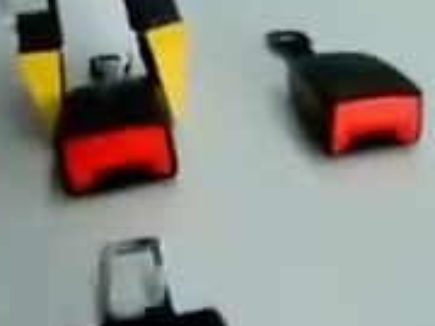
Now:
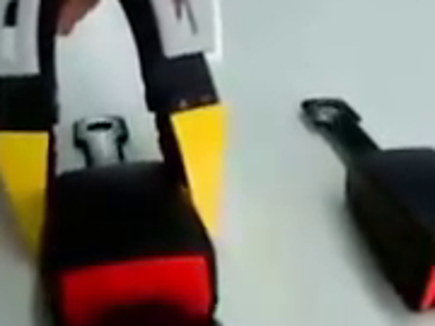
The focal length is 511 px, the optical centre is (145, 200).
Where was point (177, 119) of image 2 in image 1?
[151, 35]
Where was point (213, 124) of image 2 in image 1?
[177, 36]
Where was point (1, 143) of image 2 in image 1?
[25, 62]
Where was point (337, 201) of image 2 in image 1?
[283, 95]
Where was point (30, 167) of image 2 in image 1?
[47, 77]
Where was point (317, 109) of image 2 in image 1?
[278, 37]
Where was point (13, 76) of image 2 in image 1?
[29, 12]
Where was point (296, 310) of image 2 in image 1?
[239, 160]
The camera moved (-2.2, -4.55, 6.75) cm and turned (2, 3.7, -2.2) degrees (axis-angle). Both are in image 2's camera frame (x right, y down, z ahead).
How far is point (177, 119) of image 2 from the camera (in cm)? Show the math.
Same point in image 1: (151, 35)
Lens distortion: too large to triangulate
Depth by eye ≈ 18.7 cm
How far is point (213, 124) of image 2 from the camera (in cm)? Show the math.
Same point in image 1: (177, 36)
Lens distortion: too large to triangulate
Depth by eye ≈ 18.9 cm
